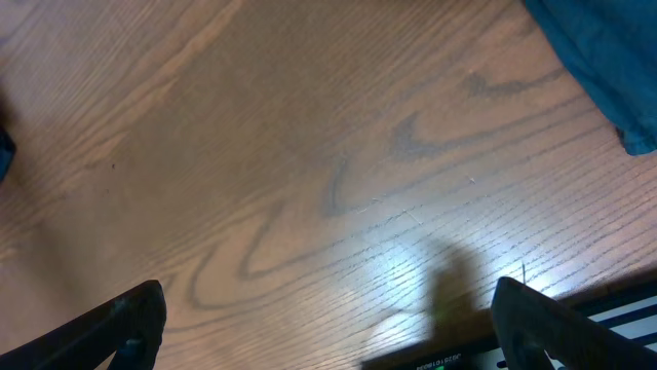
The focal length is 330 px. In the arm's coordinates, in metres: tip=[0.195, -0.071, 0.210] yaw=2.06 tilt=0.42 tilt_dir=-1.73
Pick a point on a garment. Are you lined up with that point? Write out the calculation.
Garment: pixel (601, 31)
Spot straight below the gripper: (409, 180)
Gap right in the picture ~ 0.126 m
Gap up in the picture ~ 0.113 m
Picture right, in the arm's axes = (cos(yaw), sin(yaw)) = (cos(2.06), sin(2.06)) = (-0.470, 0.883)
Picture up, in the arm's axes = (-sin(yaw), cos(yaw)) = (-0.883, -0.470)
Move = gap right * picture right + gap up * picture up = 0.126 * (-0.470, 0.883) + 0.113 * (-0.883, -0.470) = (-0.159, 0.058) m
New position = tip + move = (0.195, -0.071) + (-0.159, 0.058) = (0.036, -0.013) m
Length of the move = sqrt((-0.159)**2 + 0.058**2) = 0.169 m
Lined up (within 0.02 m)? 0.169 >= 0.02, so no
